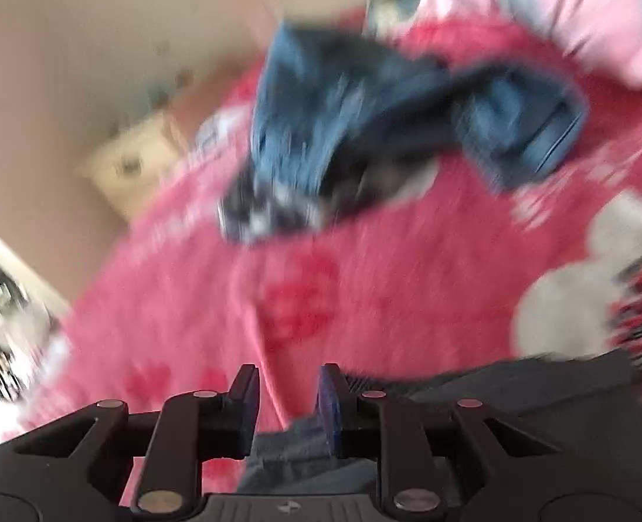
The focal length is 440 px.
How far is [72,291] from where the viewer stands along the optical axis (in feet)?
4.619

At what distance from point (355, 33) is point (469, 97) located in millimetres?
195

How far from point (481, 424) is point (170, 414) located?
0.067 metres

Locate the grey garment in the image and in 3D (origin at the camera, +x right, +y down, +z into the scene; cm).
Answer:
(557, 409), at (12.0, 7.2, 18.7)

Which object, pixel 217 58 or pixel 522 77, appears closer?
pixel 522 77

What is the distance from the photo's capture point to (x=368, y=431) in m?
0.092

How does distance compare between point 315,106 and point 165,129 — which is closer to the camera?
point 315,106

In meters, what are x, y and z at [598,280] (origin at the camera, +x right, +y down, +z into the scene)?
(0.189, 0.012, 0.254)

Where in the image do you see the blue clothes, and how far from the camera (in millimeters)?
[381, 121], 420 millimeters

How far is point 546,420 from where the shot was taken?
18.5cm

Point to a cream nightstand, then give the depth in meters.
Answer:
(128, 161), 1.241 meters

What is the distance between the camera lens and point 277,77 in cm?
50.8

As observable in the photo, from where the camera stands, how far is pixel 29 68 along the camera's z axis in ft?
4.196

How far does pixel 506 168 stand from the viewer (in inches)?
14.24

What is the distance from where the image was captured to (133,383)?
437 millimetres

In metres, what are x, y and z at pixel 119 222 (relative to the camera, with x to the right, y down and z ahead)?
(-0.755, -0.149, 1.522)

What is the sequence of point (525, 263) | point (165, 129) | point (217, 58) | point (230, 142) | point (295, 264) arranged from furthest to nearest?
point (217, 58), point (165, 129), point (230, 142), point (295, 264), point (525, 263)

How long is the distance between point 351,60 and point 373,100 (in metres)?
0.104

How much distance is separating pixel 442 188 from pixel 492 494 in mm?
371

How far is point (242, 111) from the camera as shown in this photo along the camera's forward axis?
0.871 metres
